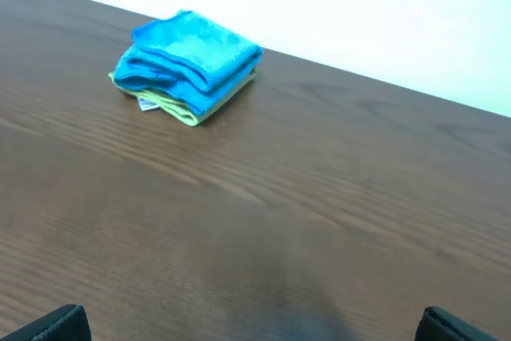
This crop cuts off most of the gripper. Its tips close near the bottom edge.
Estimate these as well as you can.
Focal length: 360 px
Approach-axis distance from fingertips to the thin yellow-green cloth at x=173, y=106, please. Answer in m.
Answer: 0.317
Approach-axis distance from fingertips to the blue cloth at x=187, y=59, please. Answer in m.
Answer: 0.304
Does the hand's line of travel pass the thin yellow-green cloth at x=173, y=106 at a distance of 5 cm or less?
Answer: no
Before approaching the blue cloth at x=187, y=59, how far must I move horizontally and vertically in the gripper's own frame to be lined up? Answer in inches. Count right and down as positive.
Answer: -2.4, -1.6
